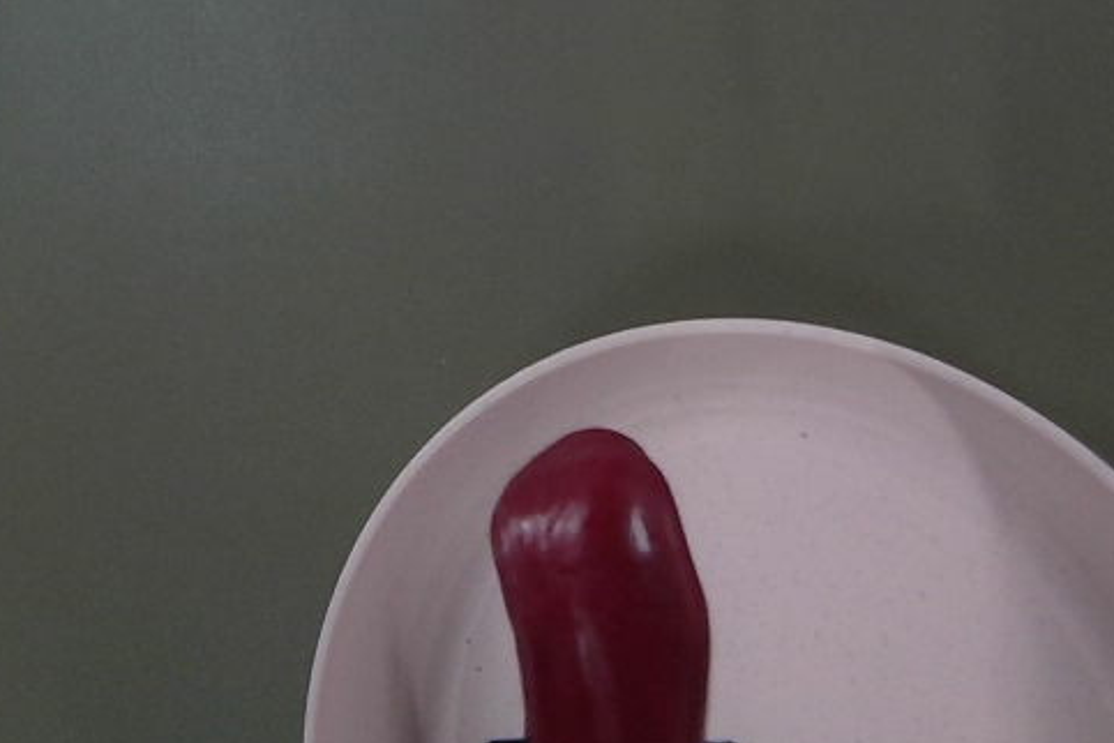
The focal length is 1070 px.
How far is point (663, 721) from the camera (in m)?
0.143
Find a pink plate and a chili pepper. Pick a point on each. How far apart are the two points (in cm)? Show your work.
Pink plate: at (944, 594), depth ≈ 22.8 cm
Chili pepper: at (600, 587), depth ≈ 14.4 cm
Difference across the image ≈ 8.4 cm
Depth difference = 22.8 − 14.4 = 8.4 cm
Straight-line distance = √(difference across the image² + depth difference²) = √(8.4² + 8.4²) = 11.9 cm
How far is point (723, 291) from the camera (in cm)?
25.7
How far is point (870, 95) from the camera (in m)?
0.250
